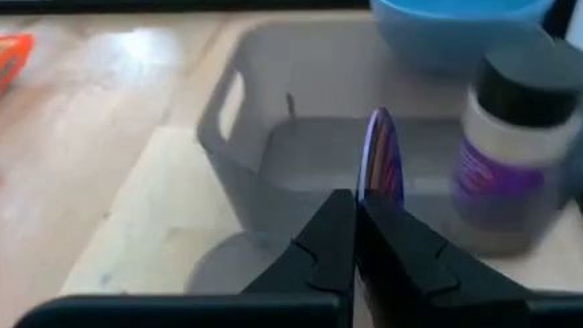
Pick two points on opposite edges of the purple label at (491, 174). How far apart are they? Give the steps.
True size: about 3.8 cm
Edges: (458, 166), (539, 186)
Size in the image = sqrt((539 - 458)^2 + (186 - 166)^2) = 83 px
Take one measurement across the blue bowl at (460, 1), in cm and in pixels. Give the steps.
True size: about 12.3 cm
Edges: (373, 13), (545, 13)
Size in the image = 545 - 373 = 172 px
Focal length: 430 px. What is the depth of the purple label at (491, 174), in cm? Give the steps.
Depth = focal length * true size / size in the image = 430 * 3.8 / 83 = 19.7 cm
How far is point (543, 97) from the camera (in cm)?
16.8
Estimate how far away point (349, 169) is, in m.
0.297
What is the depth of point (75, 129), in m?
0.352
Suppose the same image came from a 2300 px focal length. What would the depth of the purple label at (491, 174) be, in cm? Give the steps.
Depth = focal length * true size / size in the image = 2300 * 3.8 / 83 = 105.3 cm
